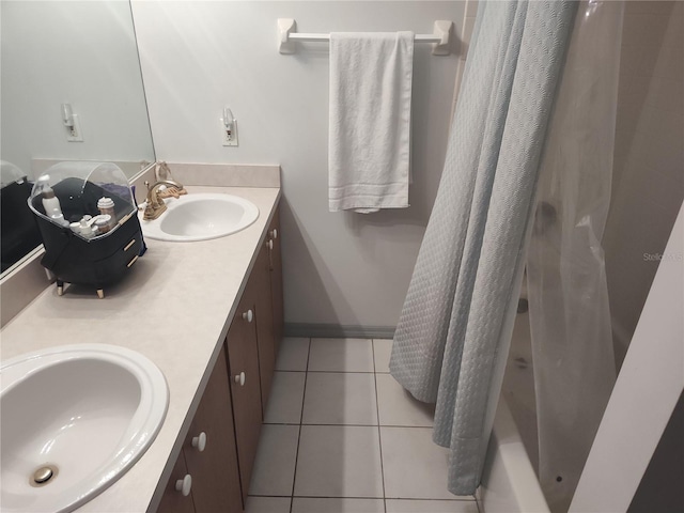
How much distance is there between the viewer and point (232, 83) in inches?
69.4

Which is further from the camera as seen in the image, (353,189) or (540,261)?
(353,189)

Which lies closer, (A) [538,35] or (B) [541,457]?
(A) [538,35]

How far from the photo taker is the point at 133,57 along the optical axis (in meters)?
1.73

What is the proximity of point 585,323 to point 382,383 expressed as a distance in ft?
3.49

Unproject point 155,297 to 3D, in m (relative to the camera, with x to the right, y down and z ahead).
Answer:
(-0.47, 0.10, 1.16)

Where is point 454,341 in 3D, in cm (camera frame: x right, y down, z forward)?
(34, 25, 137)

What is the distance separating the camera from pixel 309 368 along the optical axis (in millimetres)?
2090

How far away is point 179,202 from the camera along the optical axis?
176 centimetres

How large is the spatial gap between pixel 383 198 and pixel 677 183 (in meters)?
0.97

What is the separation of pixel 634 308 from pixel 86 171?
5.65 ft

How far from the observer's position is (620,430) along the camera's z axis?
2.28 ft

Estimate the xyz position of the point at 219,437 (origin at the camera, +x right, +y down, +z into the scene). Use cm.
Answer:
(-30, 44, 110)

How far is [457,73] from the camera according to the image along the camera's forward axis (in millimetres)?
1727

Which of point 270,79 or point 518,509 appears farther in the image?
point 270,79

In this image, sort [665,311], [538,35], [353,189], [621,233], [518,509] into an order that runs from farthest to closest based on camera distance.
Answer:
[353,189]
[621,233]
[518,509]
[538,35]
[665,311]

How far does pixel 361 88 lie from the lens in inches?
66.1

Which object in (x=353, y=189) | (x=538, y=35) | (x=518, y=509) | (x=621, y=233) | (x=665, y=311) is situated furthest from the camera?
(x=353, y=189)

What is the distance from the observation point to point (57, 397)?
0.92m

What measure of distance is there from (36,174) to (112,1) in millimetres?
780

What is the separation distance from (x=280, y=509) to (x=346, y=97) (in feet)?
4.75

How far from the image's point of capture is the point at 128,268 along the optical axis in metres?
1.25

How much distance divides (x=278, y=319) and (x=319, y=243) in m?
0.39
